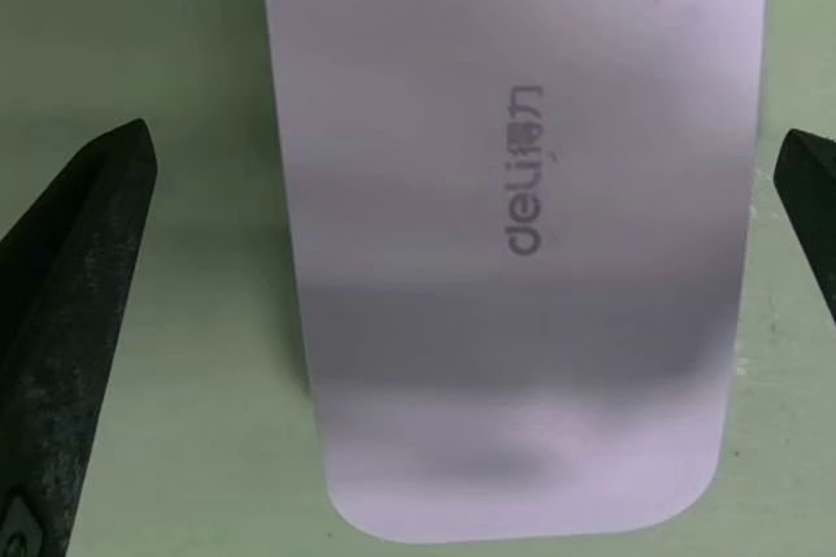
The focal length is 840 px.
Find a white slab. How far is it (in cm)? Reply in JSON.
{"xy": [503, 100], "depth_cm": 10.2}
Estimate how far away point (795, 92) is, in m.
0.135
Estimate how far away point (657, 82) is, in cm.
10.2
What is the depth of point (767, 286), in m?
0.145
